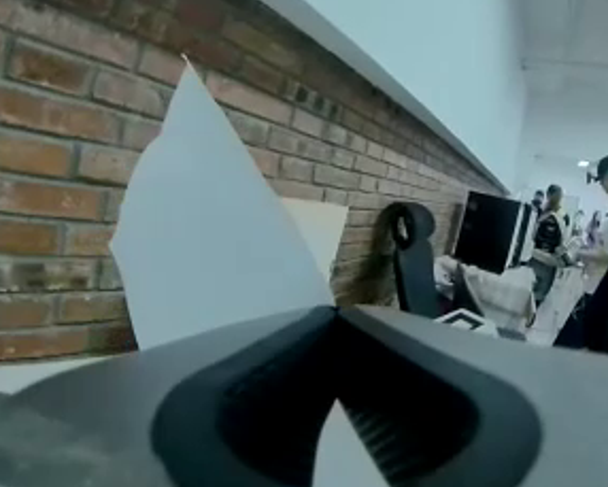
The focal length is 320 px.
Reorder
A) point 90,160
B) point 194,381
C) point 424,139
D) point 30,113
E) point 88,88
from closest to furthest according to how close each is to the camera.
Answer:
point 194,381 < point 30,113 < point 88,88 < point 90,160 < point 424,139

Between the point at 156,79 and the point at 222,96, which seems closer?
the point at 156,79

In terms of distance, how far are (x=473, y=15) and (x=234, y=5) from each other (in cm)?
110.5

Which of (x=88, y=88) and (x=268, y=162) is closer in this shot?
(x=88, y=88)

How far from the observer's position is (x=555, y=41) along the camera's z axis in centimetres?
212.4

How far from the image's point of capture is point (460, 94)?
109.7 cm

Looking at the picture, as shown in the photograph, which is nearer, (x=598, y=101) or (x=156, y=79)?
(x=156, y=79)

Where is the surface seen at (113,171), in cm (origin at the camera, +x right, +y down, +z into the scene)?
(-28.9, -9.5, 44.4)

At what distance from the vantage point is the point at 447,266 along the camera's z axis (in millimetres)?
1824

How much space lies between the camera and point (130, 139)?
44.4 cm

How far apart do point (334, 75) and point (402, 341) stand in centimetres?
77.6

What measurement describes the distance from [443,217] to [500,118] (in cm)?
92.3

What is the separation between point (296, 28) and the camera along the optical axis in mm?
578

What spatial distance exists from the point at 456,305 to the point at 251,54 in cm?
153.9

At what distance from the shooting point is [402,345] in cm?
8.7

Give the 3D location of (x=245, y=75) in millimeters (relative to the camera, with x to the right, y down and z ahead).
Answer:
(-116, -310, 544)

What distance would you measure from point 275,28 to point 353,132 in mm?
404

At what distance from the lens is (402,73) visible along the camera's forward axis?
69.7 cm

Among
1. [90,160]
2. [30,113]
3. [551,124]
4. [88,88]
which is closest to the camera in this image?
[30,113]

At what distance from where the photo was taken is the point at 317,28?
19.87 inches

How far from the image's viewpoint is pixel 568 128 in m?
3.58

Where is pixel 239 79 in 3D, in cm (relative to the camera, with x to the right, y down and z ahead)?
(-12.6, -29.7, 53.8)

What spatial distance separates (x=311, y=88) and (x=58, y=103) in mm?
522
